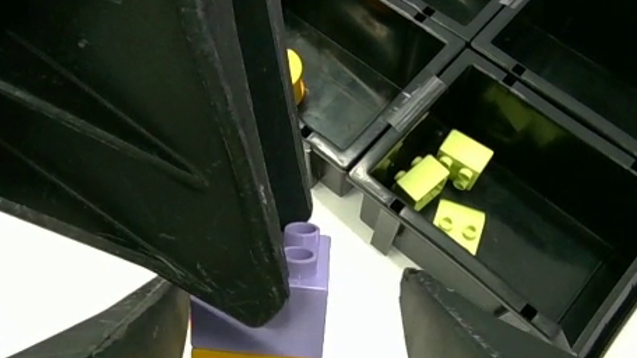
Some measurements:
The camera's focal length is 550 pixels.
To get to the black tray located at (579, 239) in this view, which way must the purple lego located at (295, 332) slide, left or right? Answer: right
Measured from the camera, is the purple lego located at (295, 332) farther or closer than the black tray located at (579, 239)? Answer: closer
